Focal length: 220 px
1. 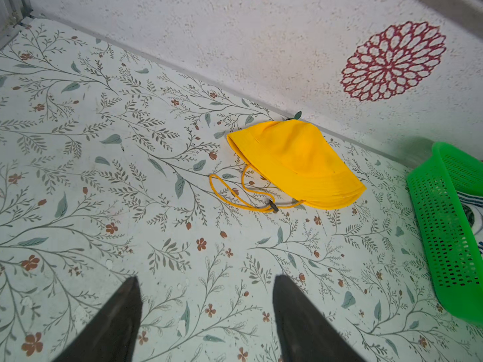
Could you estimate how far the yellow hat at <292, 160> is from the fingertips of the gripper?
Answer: 388mm
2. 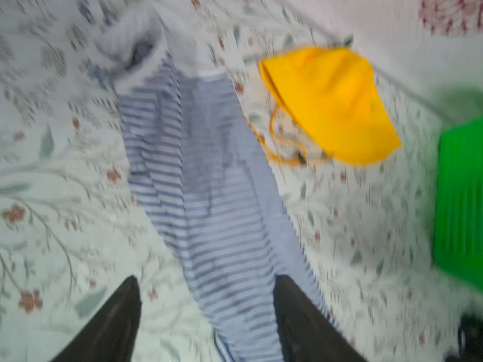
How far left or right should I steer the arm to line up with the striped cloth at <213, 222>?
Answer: 5mm to the right
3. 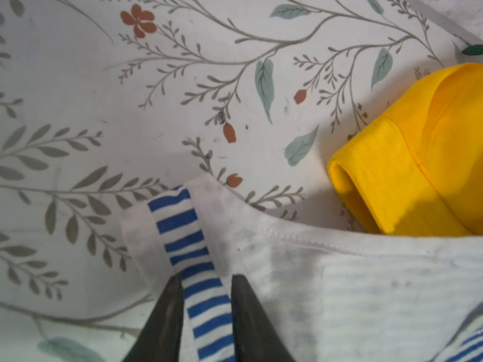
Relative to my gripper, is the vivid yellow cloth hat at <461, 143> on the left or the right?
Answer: right
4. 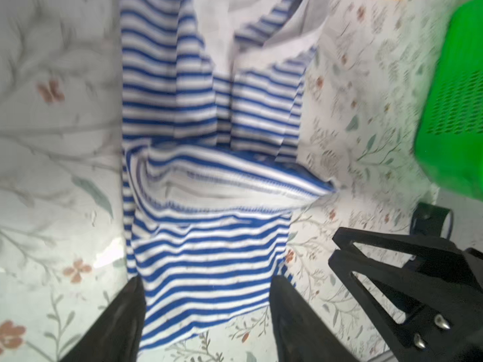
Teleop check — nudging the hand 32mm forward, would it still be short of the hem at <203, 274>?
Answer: yep
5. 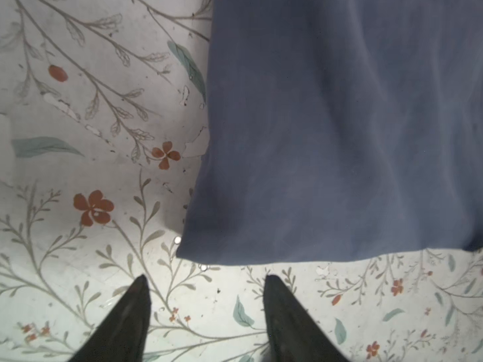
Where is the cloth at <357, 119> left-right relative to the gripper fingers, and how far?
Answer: 85mm to the right
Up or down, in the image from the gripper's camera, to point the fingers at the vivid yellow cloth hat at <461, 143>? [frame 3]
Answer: up
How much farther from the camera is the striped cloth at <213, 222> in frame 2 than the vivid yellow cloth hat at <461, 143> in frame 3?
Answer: 117mm
